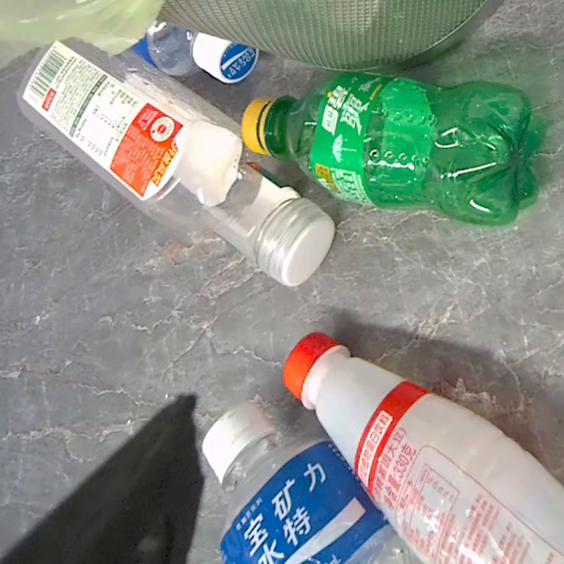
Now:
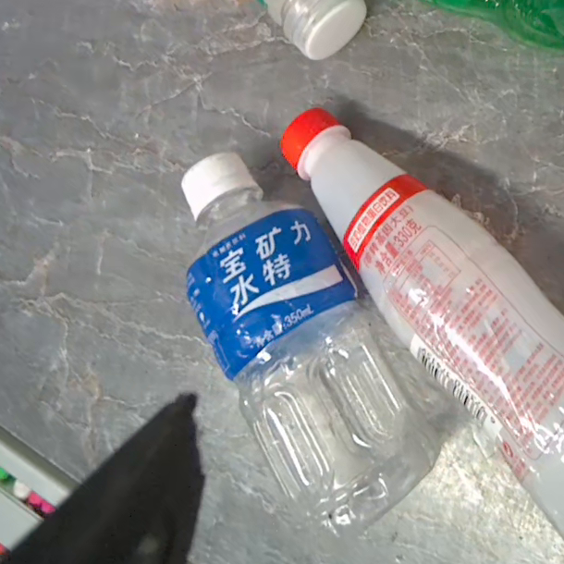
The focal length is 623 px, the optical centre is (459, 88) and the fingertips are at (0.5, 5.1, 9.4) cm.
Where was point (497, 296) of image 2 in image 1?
[500, 510]
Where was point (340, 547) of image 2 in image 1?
out of view
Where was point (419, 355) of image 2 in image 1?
out of view
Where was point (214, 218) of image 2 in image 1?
[239, 476]
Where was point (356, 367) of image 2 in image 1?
out of view
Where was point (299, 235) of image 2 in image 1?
[313, 479]
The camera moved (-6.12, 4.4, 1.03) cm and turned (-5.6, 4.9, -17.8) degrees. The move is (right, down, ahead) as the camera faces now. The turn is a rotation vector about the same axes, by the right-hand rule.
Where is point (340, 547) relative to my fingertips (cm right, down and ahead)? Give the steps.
In image 1: out of view, so can't triangulate
Estimated depth ≈ 28.9 cm
Right of the camera ≈ -5.5 cm
Down from the camera ≈ 19.9 cm
Offset = (right, down, depth) - fingertips = (-5.5, 19.9, 28.9) - (0.5, 5.1, 9.4) = (-6.0, 14.8, 19.5) cm
Is that point where the fingertips would close? no
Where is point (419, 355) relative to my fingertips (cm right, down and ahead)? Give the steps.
In image 1: out of view, so can't triangulate
Estimated depth ≈ 24.7 cm
Right of the camera ≈ -1.6 cm
Down from the camera ≈ 9.9 cm
Offset = (right, down, depth) - fingertips = (-1.6, 9.9, 24.7) - (0.5, 5.1, 9.4) = (-2.1, 4.8, 15.3) cm
Is that point where the fingertips would close? no
